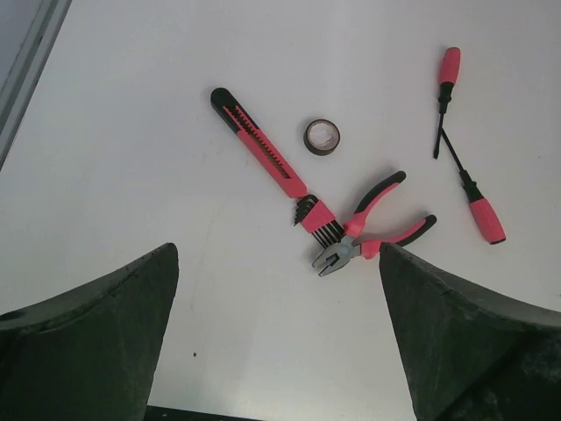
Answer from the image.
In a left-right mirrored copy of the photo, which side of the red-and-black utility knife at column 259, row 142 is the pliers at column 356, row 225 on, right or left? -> left
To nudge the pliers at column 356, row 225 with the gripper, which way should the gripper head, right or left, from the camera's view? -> right
